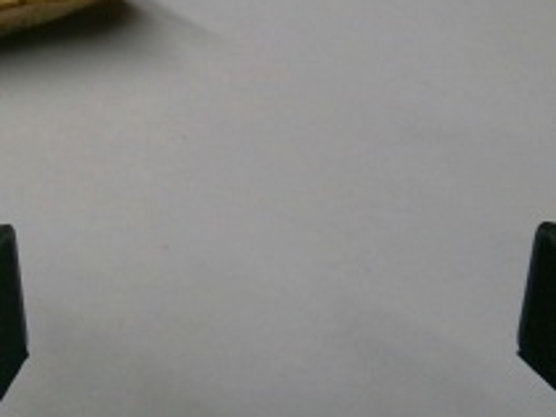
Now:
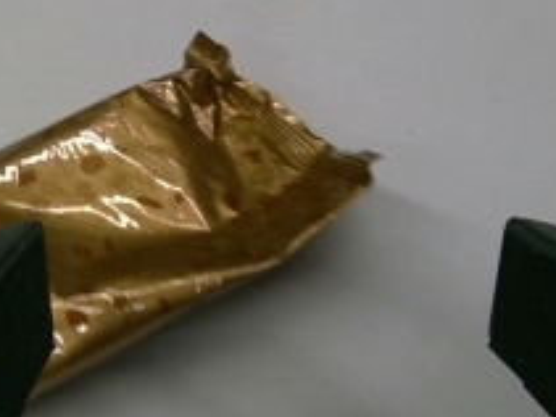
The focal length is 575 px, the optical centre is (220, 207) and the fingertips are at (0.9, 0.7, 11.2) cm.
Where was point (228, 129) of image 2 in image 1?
out of view
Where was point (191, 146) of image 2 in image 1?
out of view
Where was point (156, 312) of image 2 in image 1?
[14, 4]
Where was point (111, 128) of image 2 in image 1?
out of view
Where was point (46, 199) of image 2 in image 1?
out of view
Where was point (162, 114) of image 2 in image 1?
out of view
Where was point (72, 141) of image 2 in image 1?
out of view
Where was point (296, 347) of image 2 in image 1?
[84, 90]
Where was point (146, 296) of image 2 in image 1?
out of view
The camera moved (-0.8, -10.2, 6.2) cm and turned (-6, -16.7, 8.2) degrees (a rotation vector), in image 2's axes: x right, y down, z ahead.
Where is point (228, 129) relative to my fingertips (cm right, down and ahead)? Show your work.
Same point in image 1: out of view, so can't triangulate
Depth by eye ≈ 17.1 cm
Right of the camera = (x - centre x) * depth / focal length = (228 - 220) * 17.1 / 575 = 0.2 cm
Down from the camera = (y - centre y) * depth / focal length = (129 - 207) * 17.1 / 575 = -2.3 cm
From the fingertips = (right, down, depth) - fingertips = (0.2, -2.3, 17.1) - (0.9, 0.7, 11.2) = (-0.7, -3.0, 5.9) cm
Would the fingertips close on that exact spot? no
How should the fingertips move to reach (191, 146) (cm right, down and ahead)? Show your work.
Same point in image 1: out of view, so can't triangulate
Depth by eye ≈ 16.4 cm
Right of the camera = (x - centre x) * depth / focal length = (191 - 220) * 16.4 / 575 = -0.8 cm
Down from the camera = (y - centre y) * depth / focal length = (146 - 207) * 16.4 / 575 = -1.7 cm
From the fingertips = (right, down, depth) - fingertips = (-0.8, -1.7, 16.4) - (0.9, 0.7, 11.2) = (-1.7, -2.4, 5.2) cm
Would the fingertips close on that exact spot? no
